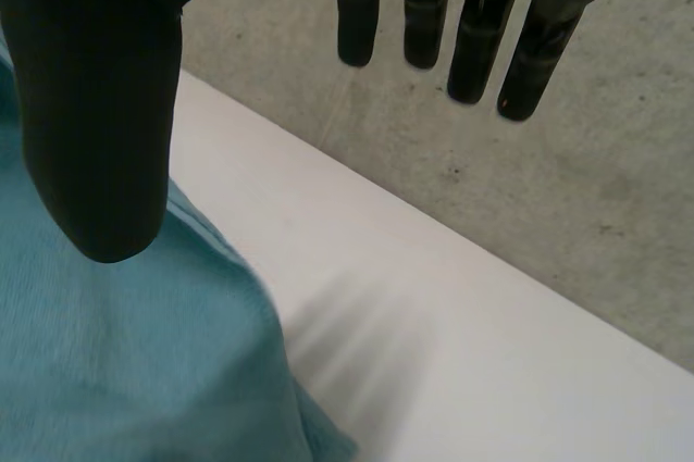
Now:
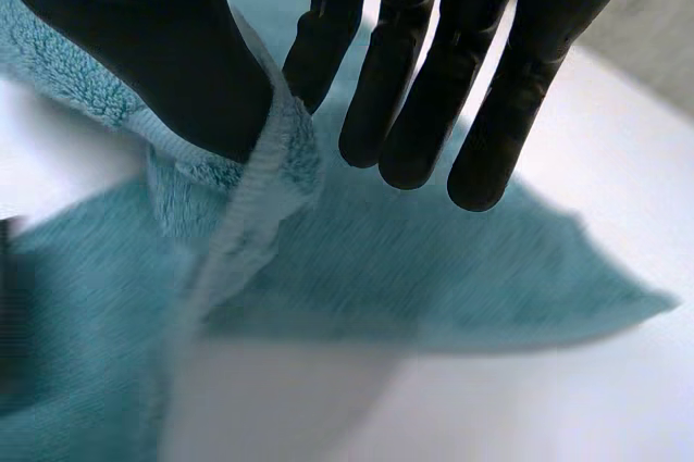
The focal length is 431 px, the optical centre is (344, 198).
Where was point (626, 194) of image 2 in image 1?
[481, 367]
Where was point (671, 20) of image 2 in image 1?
[485, 187]
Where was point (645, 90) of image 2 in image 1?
[480, 247]
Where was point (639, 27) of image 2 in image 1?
[462, 193]
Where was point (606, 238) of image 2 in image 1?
[471, 429]
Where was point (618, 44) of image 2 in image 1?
[449, 207]
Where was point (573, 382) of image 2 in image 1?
out of view
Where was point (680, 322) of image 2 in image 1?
out of view
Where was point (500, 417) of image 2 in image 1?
out of view
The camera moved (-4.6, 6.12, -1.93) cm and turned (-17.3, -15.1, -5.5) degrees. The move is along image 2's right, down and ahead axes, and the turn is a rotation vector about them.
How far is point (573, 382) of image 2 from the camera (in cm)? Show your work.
Match in image 1: out of view, so can't triangulate
Depth ≈ 29.3 cm
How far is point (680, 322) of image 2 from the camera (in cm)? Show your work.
Match in image 1: out of view, so can't triangulate
Depth ≈ 34.3 cm
